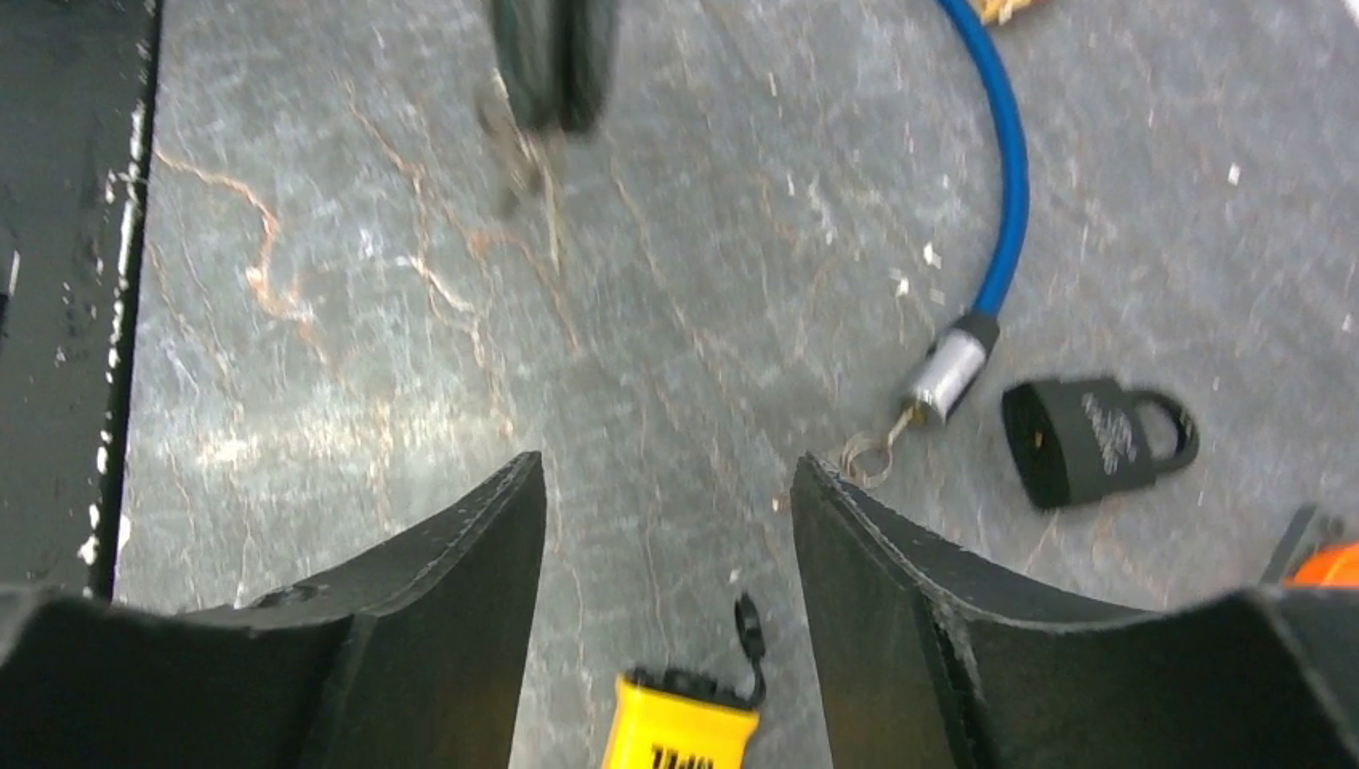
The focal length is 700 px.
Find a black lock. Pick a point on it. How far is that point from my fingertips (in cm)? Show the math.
Where the fingertips would meet: pixel (668, 464), depth ≈ 15.0 cm
Black lock: pixel (1082, 455), depth ≈ 28.3 cm
Forward = object depth - fingertip depth = 28.3 - 15.0 = 13.3 cm
Right of the fingertips ≈ 16.9 cm
Down from the fingertips ≈ 1.2 cm
Total distance = sqrt(forward^2 + right^2 + down^2) = sqrt(13.3^2 + 16.9^2 + 1.2^2) = 21.5 cm
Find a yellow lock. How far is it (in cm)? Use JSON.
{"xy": [686, 721], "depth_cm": 22.9}
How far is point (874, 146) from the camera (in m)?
0.36
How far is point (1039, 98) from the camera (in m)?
0.39
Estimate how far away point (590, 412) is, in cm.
28.9
